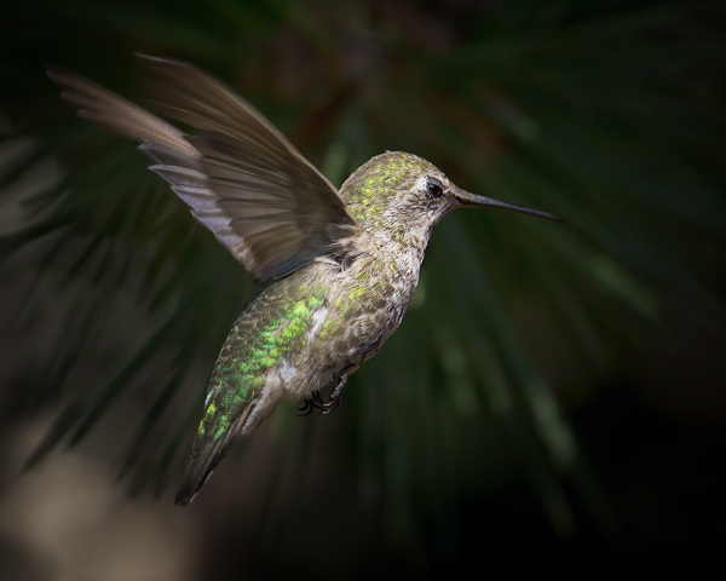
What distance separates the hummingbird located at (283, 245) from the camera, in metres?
0.226 m.
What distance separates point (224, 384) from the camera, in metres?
0.238 m.
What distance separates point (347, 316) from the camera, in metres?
0.224 m.
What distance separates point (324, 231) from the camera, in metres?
0.224 m.
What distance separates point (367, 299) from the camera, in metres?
0.222 m.
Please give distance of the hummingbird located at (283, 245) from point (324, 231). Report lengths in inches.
0.3 in.
